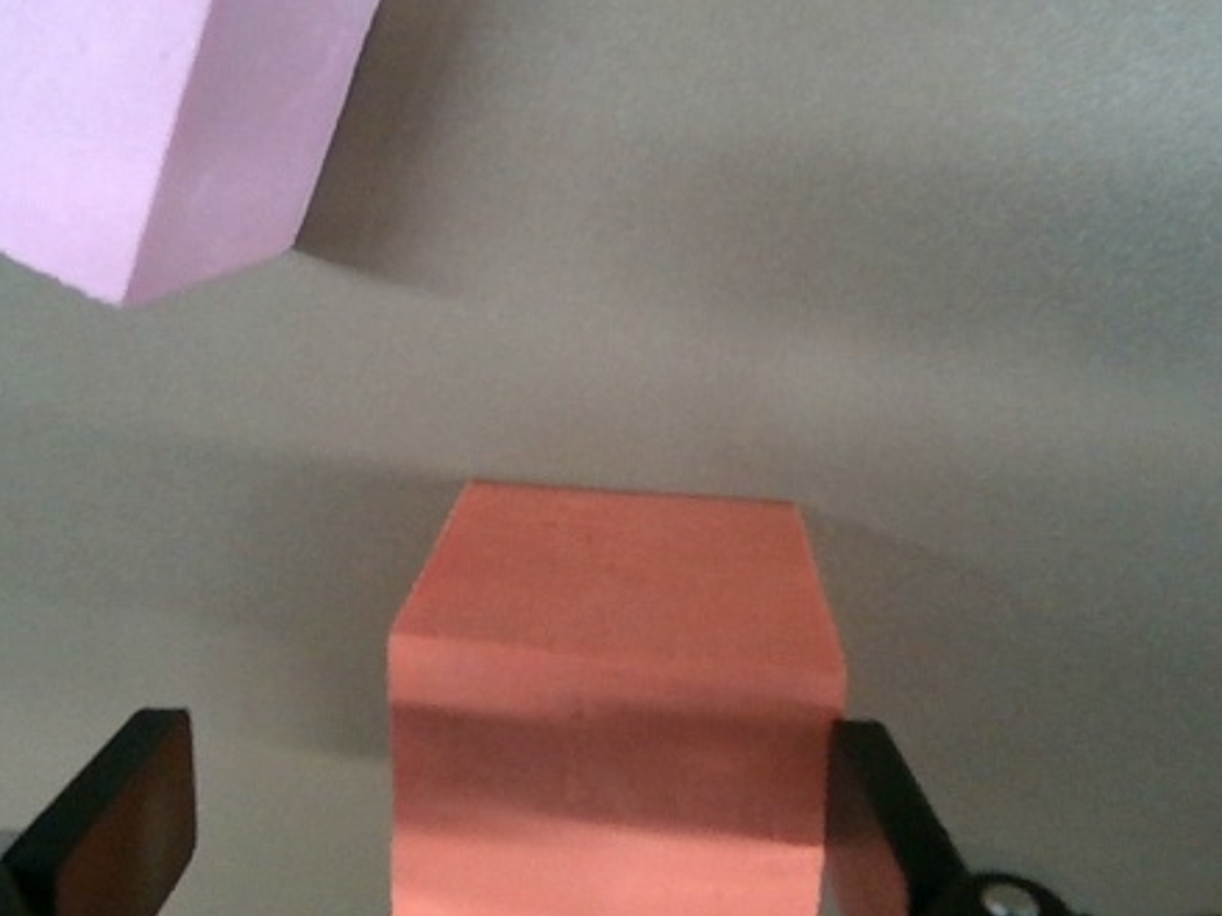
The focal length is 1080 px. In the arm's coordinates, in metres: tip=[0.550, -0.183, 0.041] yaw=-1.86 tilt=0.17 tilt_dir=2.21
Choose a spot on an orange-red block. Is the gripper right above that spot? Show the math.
Orange-red block: pixel (611, 747)
Spot straight below the gripper: (511, 776)
Offset right in the image: about 0.016 m
Offset up in the image: about 0.013 m
Image right, in the arm's axes = (cos(yaw), sin(yaw)) = (cos(-1.86), sin(-1.86)) = (-0.285, -0.958)
Image up, in the arm's axes = (-sin(yaw), cos(yaw)) = (0.958, -0.285)
Move = offset right * image right + offset up * image up = 0.016 * (-0.285, -0.958) + 0.013 * (0.958, -0.285) = (0.008, -0.019) m
Target = tip + move = (0.550, -0.183) + (0.008, -0.019) = (0.558, -0.202) m
Distance to move = sqrt(0.008^2 + (-0.019)^2) = 0.021 m
Lined up (within 0.02 m)? 0.021 >= 0.02, so no
